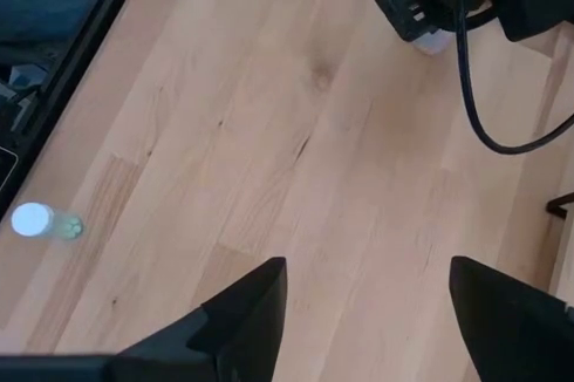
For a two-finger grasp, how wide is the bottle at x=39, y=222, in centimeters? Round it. About 3 cm.
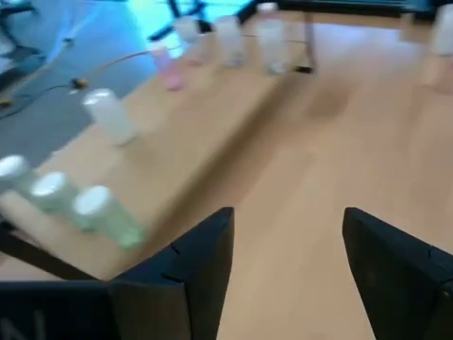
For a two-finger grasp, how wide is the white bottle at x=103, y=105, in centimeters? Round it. About 4 cm.
